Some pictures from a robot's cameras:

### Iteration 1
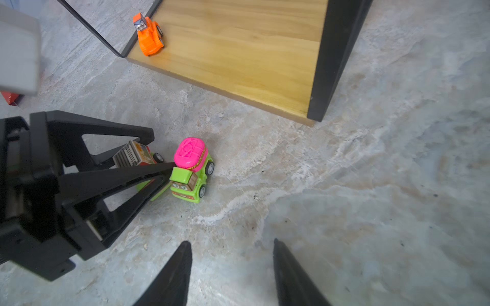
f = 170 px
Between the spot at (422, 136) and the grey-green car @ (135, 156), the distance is 0.241 m.
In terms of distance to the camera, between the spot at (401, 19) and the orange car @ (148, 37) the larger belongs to the orange car @ (148, 37).
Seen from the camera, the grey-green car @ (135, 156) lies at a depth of 0.164 m.
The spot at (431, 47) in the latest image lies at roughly 0.150 m from the camera.
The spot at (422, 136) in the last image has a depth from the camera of 0.133 m.

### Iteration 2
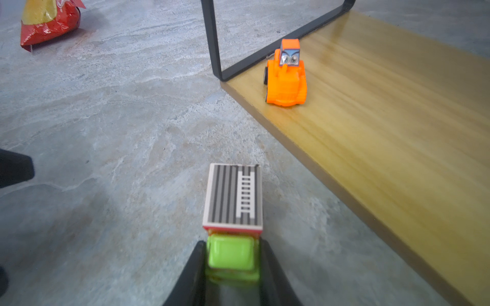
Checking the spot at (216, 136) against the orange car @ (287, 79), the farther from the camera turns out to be the spot at (216, 136).
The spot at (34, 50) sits 0.234 m from the camera.
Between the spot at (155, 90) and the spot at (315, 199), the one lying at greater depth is the spot at (155, 90).
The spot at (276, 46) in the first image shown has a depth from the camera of 0.185 m.

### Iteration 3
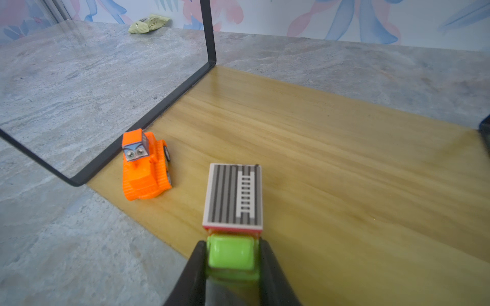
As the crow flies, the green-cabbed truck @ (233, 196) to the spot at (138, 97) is 0.207 m.
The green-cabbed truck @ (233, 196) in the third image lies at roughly 0.079 m from the camera.

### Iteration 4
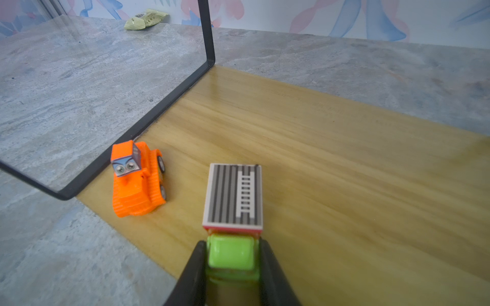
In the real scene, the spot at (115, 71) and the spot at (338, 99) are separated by 0.300 m, point to point.
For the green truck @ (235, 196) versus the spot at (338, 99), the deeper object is the spot at (338, 99).
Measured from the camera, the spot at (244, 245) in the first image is 0.148 m away.
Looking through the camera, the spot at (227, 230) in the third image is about 0.076 m away.
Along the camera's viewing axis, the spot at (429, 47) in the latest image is 0.254 m out.
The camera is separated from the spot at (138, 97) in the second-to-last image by 0.222 m.
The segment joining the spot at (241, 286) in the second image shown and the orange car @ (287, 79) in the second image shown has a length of 0.124 m.
